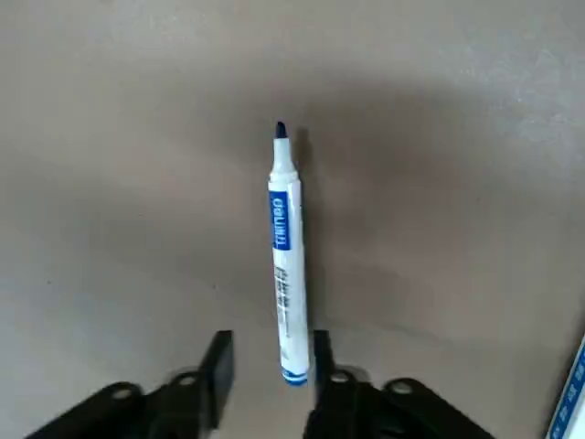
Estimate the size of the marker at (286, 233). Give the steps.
Real size ≈ 13.5 cm
Opposite edges: (280, 121), (295, 385)
Apparent size = √((295 − 280)² + (385 − 121)²) = 264 px
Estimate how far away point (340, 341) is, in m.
0.19
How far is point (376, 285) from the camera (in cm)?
17.2
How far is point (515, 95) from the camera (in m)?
0.13
